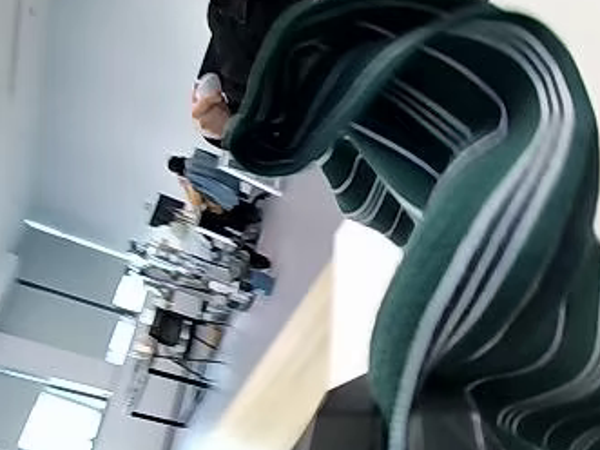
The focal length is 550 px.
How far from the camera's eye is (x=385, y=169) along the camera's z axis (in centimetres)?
13.4

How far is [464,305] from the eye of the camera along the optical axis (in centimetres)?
8.4

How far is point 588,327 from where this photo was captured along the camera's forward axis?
117 mm

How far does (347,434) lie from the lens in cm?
6.7

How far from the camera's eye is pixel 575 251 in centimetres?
10.3

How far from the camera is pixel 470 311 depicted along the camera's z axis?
8.4cm

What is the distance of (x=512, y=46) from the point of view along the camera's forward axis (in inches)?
4.30

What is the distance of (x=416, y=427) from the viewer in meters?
0.07

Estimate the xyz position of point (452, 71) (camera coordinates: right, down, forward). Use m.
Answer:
(0.031, -0.031, 0.116)

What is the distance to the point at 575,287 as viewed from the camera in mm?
108

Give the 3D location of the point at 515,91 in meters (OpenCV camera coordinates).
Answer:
(0.042, -0.026, 0.110)
